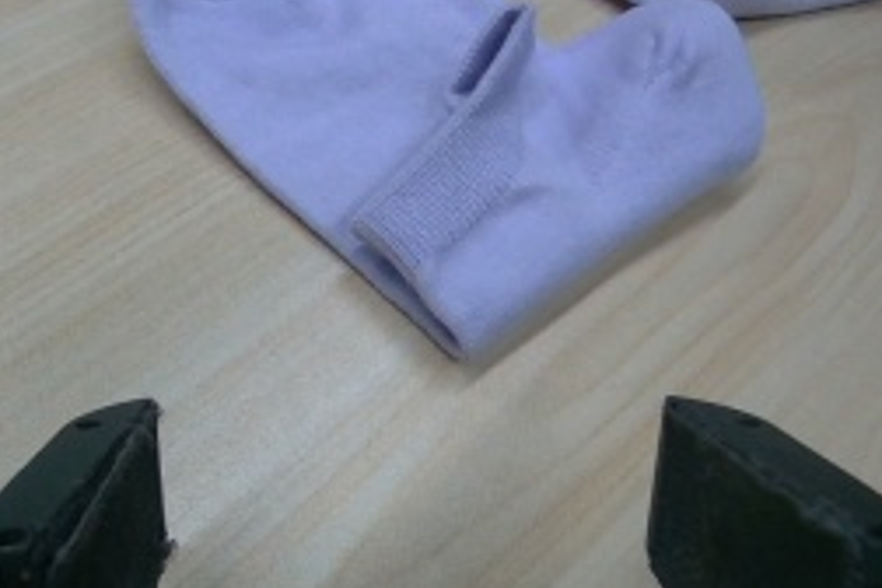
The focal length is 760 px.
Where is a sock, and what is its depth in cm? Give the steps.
Position in the image: (477, 155)
Edges: (239, 164), (747, 164)
Span in pixels = 747 − 239 = 508 px
True span ≈ 10.7 cm
Depth = focal length × true span ÷ span in pixels = 760 × 10.7 ÷ 508 = 16.0 cm
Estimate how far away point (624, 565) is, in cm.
12.8
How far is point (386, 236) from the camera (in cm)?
14.0
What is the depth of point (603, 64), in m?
0.17
